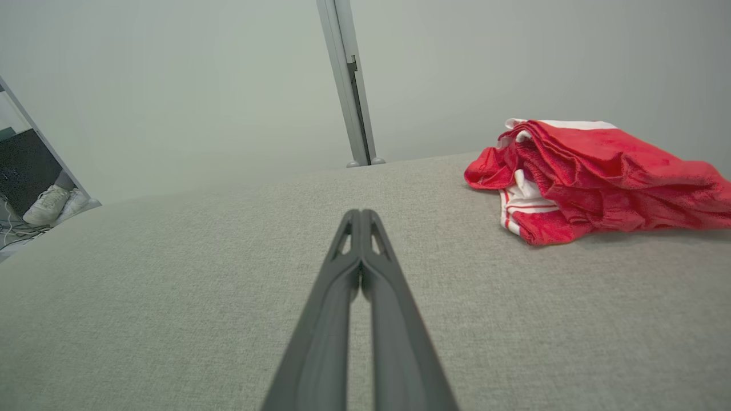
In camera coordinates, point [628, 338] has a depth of 17.1 cm.
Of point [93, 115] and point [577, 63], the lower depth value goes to point [577, 63].
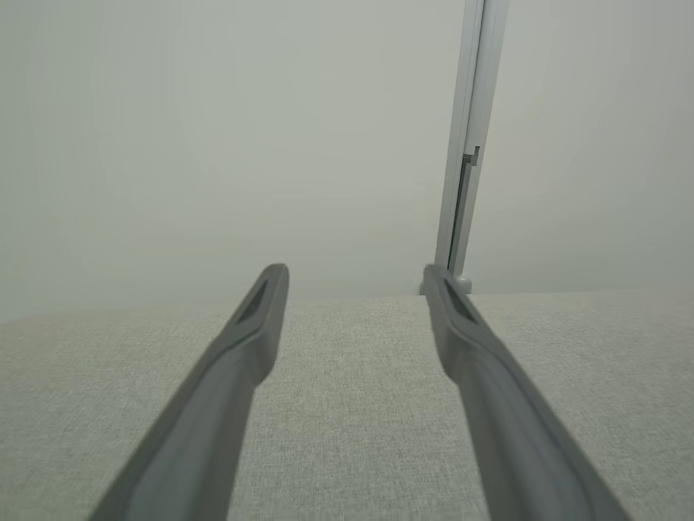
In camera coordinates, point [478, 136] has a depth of 61.1 cm.
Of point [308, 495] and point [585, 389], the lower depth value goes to point [308, 495].
